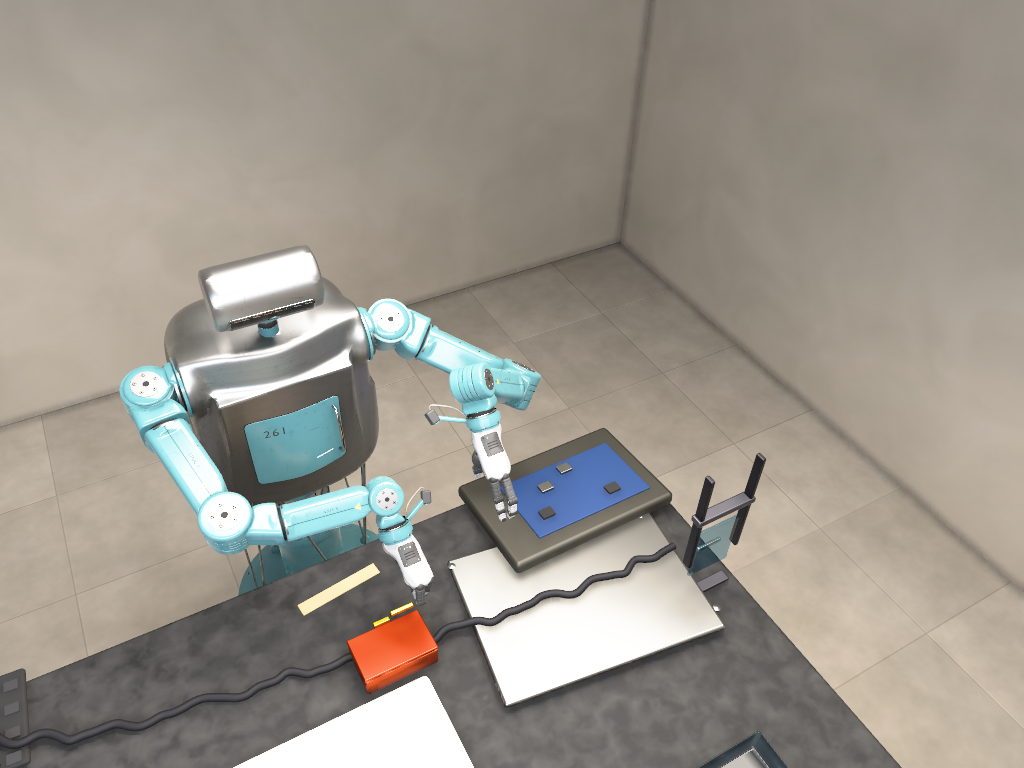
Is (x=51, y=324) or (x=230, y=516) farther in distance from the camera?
(x=51, y=324)

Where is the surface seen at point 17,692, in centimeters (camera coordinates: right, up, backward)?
(-92.8, -57.9, -155.9)

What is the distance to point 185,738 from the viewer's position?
4.974ft

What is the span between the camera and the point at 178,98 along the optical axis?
2.705 metres

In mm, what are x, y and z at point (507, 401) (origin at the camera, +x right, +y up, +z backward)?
(-9, -35, -1677)

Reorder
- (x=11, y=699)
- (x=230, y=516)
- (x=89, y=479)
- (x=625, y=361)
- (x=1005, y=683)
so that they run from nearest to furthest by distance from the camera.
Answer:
(x=230, y=516) < (x=11, y=699) < (x=1005, y=683) < (x=89, y=479) < (x=625, y=361)

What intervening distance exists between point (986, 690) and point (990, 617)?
0.880 feet

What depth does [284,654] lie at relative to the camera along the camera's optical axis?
1643 mm

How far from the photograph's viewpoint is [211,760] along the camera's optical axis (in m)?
1.488

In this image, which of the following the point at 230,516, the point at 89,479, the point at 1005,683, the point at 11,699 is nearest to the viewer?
the point at 230,516

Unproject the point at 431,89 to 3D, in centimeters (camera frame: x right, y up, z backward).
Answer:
(-30.3, 110.9, -312.7)

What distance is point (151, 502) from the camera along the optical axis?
9.365 feet

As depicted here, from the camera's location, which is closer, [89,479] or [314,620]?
[314,620]

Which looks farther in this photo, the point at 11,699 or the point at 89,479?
the point at 89,479

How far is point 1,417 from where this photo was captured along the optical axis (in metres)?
3.082

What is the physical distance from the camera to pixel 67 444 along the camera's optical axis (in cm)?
304.4

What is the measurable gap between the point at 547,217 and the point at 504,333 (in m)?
0.620

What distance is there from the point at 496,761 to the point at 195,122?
226.2 centimetres

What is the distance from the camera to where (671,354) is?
3501mm

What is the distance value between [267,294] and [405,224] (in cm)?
205.1

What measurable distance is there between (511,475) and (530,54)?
6.498 feet

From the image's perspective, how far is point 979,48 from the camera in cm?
224.3

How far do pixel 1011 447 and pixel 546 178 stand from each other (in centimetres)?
208.7
